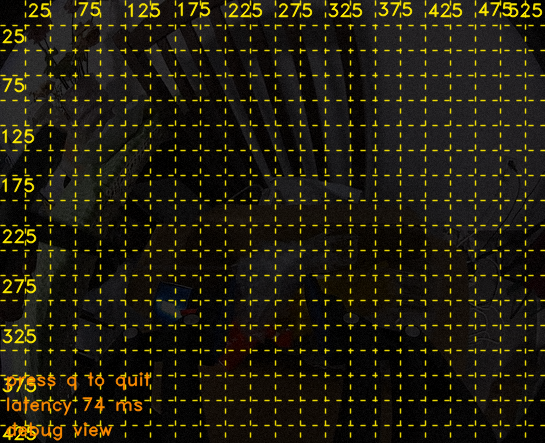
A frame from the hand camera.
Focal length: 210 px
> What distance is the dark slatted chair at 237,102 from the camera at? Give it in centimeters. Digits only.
31.7
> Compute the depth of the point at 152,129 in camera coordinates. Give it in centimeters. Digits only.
32.6
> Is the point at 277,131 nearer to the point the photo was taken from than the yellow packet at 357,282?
no
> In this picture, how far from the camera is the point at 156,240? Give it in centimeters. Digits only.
29.5
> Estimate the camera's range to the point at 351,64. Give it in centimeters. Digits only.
20.1
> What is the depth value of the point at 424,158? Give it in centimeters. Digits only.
42.6
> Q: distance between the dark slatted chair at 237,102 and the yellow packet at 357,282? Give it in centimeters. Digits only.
33.8
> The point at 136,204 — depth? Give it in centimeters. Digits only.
98.4
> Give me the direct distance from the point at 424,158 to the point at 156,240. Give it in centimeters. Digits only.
63.4
